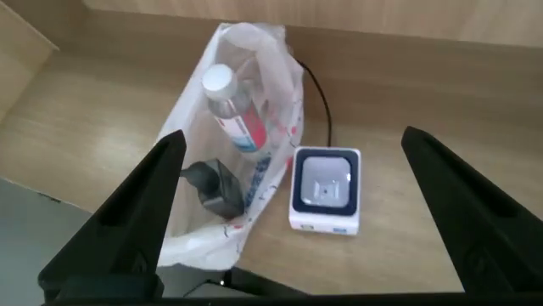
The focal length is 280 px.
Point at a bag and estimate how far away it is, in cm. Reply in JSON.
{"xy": [204, 239], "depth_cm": 34.8}
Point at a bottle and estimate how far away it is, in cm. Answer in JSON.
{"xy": [231, 104], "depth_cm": 33.4}
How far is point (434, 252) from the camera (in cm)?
37.7
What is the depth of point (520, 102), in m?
0.44
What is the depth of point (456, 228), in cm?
8.8
